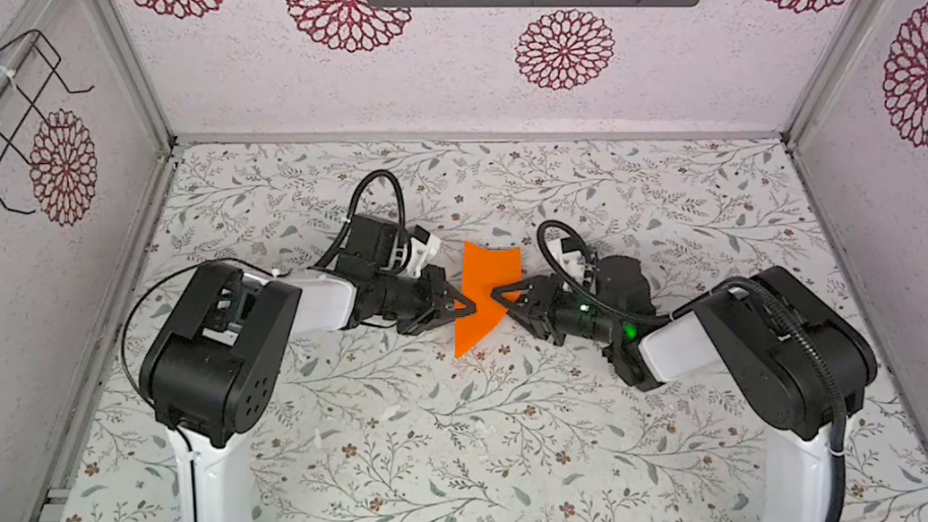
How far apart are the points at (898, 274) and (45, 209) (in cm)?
125.2
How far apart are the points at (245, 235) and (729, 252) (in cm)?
78.9
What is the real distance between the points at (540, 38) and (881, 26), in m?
0.532
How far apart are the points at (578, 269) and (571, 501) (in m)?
0.300
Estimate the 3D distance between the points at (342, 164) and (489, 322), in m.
0.434
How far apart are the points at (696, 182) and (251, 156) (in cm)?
80.2
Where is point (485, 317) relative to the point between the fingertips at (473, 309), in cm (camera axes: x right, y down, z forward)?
1.8, 1.0, -1.1
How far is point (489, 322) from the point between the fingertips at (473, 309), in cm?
3.1
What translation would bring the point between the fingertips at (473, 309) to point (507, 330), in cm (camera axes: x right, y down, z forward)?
5.0, 3.3, 1.1
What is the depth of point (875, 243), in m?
1.084
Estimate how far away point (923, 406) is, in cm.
96.3
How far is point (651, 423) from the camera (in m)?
0.899
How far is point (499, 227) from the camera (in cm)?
111.6
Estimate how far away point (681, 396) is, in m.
0.923
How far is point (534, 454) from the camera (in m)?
0.871
